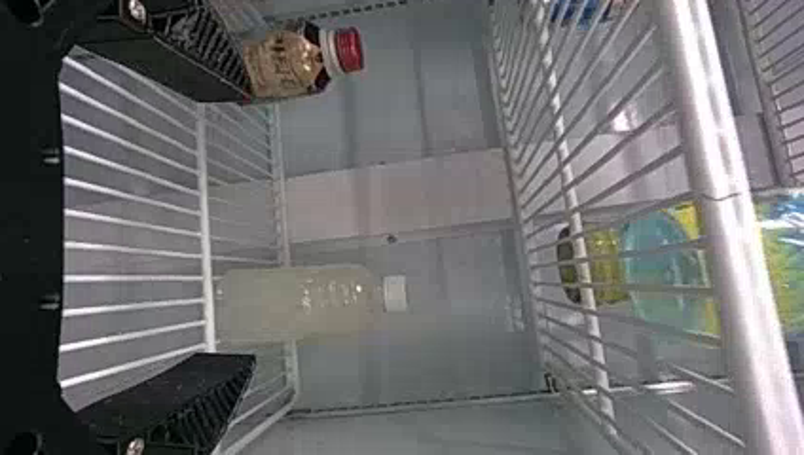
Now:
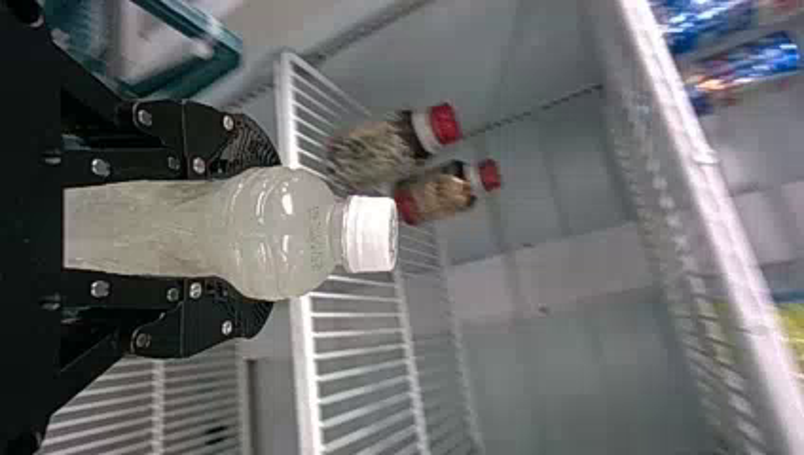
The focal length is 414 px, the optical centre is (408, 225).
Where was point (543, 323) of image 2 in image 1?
[389, 253]
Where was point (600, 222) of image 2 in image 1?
[465, 145]
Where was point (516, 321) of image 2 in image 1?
[359, 249]
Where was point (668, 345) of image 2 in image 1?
[514, 282]
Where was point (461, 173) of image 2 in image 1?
[315, 39]
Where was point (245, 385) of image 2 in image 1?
out of view
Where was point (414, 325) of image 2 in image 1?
[230, 246]
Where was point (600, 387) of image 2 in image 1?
[441, 325]
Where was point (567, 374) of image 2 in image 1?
[409, 310]
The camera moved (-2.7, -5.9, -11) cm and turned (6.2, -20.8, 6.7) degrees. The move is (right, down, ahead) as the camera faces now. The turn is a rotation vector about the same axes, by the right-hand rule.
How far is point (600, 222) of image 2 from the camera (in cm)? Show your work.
In image 1: (465, 145)
Lens distortion: small
With the camera's turn undone = (465, 145) rotated by (-6.2, 20.8, -6.7) degrees = (623, 168)
Disparity in y = 168 - 222 = -54 px
Pixels from centre = 168 - 225 = -57 px
Depth = (focal length · move down - pixels from centre · move ahead) / disparity = (414 · (-5.9) - (-57) · (-11)) / (-54) = (-2442.6 - 627) / (-54) = -3069.6 / (-54) = 56.8 cm
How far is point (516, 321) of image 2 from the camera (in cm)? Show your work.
In image 1: (359, 249)
Lens distortion: small
With the camera's turn undone = (359, 249) rotated by (-6.2, 20.8, -6.7) degrees = (518, 293)
Disparity in y = 293 - 321 = -28 px
Pixels from centre = 293 - 225 = 68 px
Depth = (focal length · move down - pixels from centre · move ahead) / disparity = (414 · (-5.9) - 68 · (-11)) / (-28) = (-2442.6 - (-748)) / (-28) = -1694.6 / (-28) = 60.5 cm
